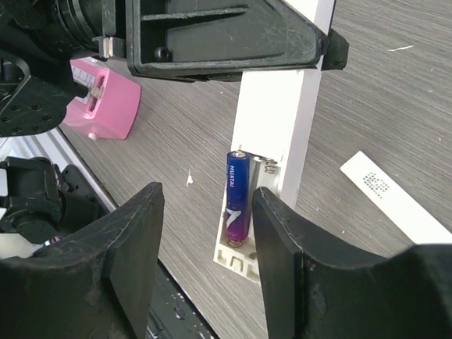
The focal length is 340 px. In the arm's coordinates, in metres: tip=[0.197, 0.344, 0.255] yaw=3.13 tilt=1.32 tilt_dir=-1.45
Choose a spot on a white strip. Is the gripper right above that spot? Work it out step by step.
White strip: at (415, 222)
Where the gripper would land: (218, 199)
Error right in the picture ≈ 0.096 m
Error up in the picture ≈ 0.025 m (as if seen from straight overhead; perspective puts the point's pixel below the landing spot)
Picture right, in the arm's axes = (cos(yaw), sin(yaw)) = (cos(3.13), sin(3.13)) = (-1.000, 0.012)
Picture up, in the arm's axes = (-sin(yaw), cos(yaw)) = (-0.012, -1.000)
Move = error right * picture right + error up * picture up = 0.096 * (-1.000, 0.012) + 0.025 * (-0.012, -1.000) = (-0.096, -0.024) m
Goal = tip + move = (0.197, 0.344) + (-0.096, -0.024) = (0.101, 0.320) m
Length of the move = sqrt((-0.096)^2 + (-0.024)^2) = 0.099 m
Lined up (within 0.02 m)? 0.099 >= 0.02, so no
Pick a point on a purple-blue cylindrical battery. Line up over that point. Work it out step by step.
Purple-blue cylindrical battery: at (236, 215)
Where the gripper would land: (218, 199)
Error right in the picture ≈ 0.008 m
Error up in the picture ≈ -0.008 m
Picture right, in the arm's axes = (cos(yaw), sin(yaw)) = (cos(3.13), sin(3.13)) = (-1.000, 0.012)
Picture up, in the arm's axes = (-sin(yaw), cos(yaw)) = (-0.012, -1.000)
Move = error right * picture right + error up * picture up = 0.008 * (-1.000, 0.012) + (-0.008) * (-0.012, -1.000) = (-0.008, 0.008) m
Goal = tip + move = (0.197, 0.344) + (-0.008, 0.008) = (0.189, 0.352) m
Length of the move = sqrt((-0.008)^2 + 0.008^2) = 0.011 m
Lined up already (within 0.02 m)? 0.011 < 0.02, so yes
